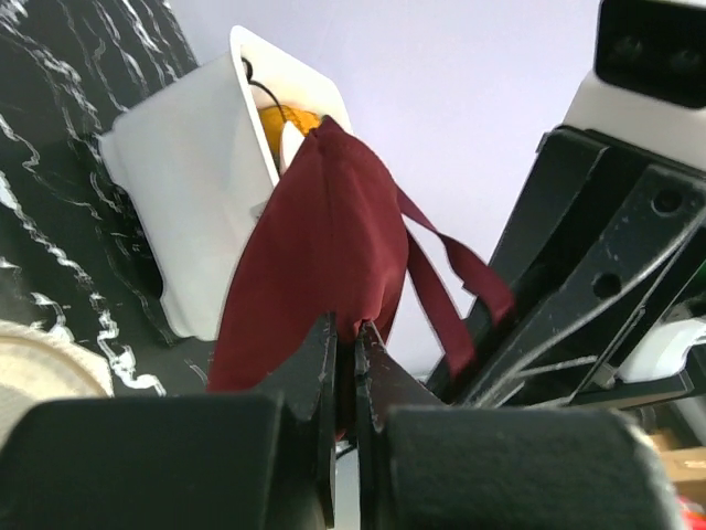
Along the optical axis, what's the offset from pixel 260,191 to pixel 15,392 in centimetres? I'd say -10.4 centimeters.
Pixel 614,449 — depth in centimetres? It's roughly 3.4 centimeters from the lens.
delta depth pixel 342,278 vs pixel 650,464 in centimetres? Something like 10.6 centimeters.
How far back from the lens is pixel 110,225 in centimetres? Close to 38.5 centimeters.
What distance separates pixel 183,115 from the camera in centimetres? 35.7 centimeters.
